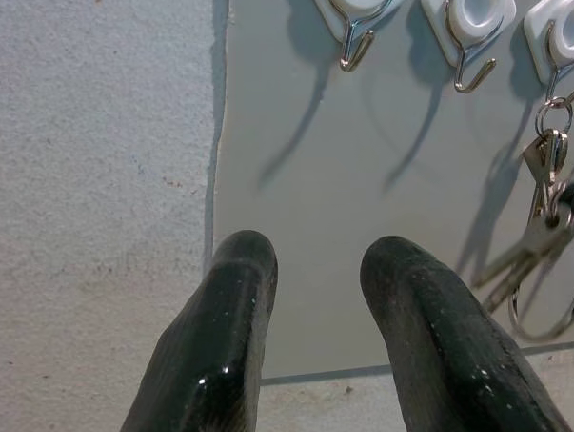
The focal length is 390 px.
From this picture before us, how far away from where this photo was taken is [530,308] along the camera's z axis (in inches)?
10.21

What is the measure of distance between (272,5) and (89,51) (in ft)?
0.241

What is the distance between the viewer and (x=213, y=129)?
167mm

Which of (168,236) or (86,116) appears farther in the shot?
(168,236)

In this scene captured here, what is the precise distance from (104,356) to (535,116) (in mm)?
256

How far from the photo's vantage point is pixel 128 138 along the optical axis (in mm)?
160

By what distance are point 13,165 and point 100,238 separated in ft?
0.139

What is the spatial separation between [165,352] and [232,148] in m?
0.121

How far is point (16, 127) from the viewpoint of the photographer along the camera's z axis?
0.148 m

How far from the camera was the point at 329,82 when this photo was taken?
17.3 centimetres

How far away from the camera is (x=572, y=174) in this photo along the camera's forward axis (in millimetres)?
232

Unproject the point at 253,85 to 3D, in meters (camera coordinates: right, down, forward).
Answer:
(-0.014, -0.055, 0.165)

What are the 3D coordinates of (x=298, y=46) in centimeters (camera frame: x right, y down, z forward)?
(0.5, -7.2, 16.5)

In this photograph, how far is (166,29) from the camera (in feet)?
0.497

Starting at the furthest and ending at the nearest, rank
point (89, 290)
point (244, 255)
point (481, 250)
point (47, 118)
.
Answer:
1. point (481, 250)
2. point (89, 290)
3. point (47, 118)
4. point (244, 255)

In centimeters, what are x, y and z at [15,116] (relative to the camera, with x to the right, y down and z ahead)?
(-10.2, -3.7, 14.7)

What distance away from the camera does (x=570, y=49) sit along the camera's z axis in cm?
19.5

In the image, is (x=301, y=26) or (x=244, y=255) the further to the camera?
(x=301, y=26)

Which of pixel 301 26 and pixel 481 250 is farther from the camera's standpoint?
pixel 481 250

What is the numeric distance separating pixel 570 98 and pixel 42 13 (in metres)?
0.252

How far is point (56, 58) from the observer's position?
0.476 ft

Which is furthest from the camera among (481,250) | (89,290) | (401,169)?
(481,250)

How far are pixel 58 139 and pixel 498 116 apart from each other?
0.210 meters
